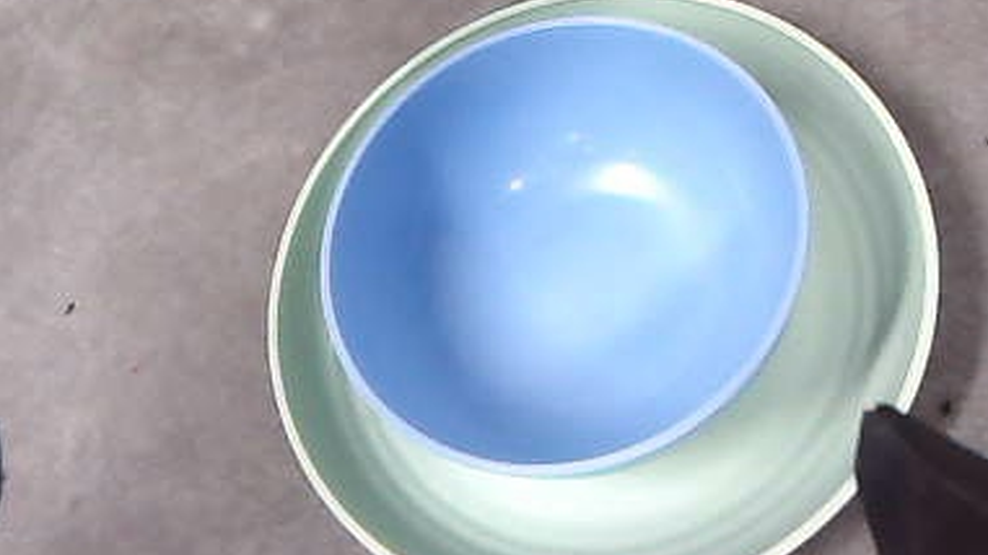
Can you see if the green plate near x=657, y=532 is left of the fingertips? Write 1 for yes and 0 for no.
0
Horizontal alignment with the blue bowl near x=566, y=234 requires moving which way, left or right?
right
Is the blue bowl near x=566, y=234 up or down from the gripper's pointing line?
down
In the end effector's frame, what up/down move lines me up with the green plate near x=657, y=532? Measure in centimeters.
14.2 centimeters down
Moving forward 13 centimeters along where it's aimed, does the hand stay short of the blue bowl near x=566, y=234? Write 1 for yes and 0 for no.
1
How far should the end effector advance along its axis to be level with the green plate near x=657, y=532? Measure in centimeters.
16.4 centimeters
